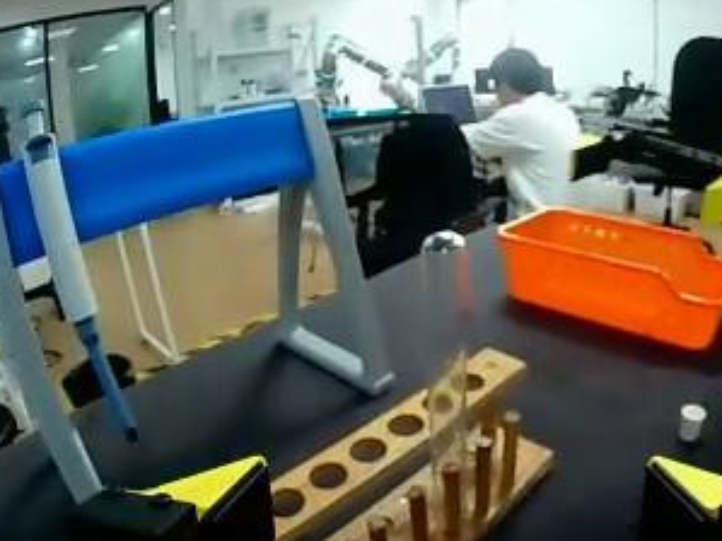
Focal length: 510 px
How far from the camera would you say the tray located at (619, 271) is?
A) 0.24 m
B) 0.50 m
B
Find the difference in distance from the camera, point (686, 10) versus point (455, 467).
A) 3.55 m
B) 7.44 m
A
quick q: point (515, 462) under 0.2 m from the cam?
A) Yes
B) No
B
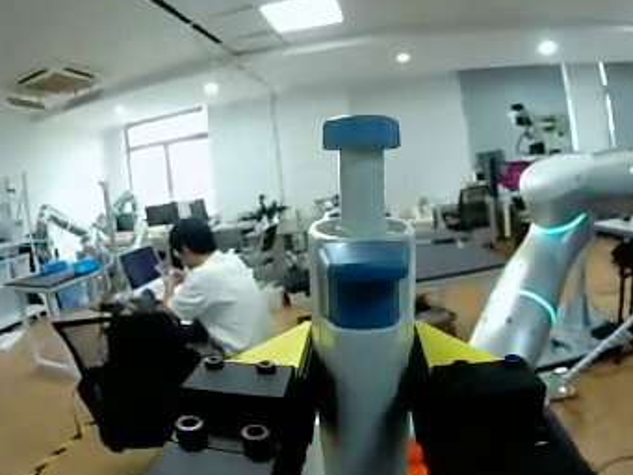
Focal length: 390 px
How far from the camera would you say point (446, 260) is?
A) 3.25 m
B) 1.29 m
C) 2.05 m
D) 5.16 m
C
Find the difference in distance from the camera, point (65, 115) versus point (179, 71).
A) 0.79 m
B) 1.34 m
A
quick q: point (258, 34) under 7.5 m from the cam?
A) Yes
B) No
A
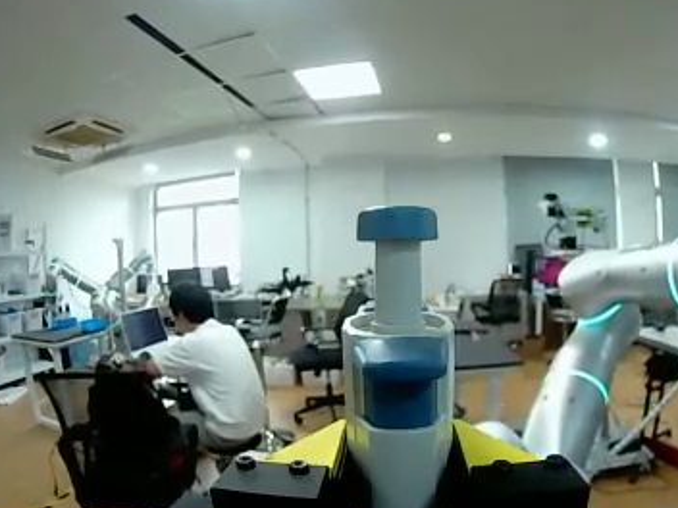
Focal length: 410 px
How far from the camera would you say point (677, 50) is?
A) 8.07 m
B) 16.99 m
C) 3.83 m
D) 1.82 m
D
quick q: point (293, 216) under 3 m from the cam?
A) Yes
B) No
B
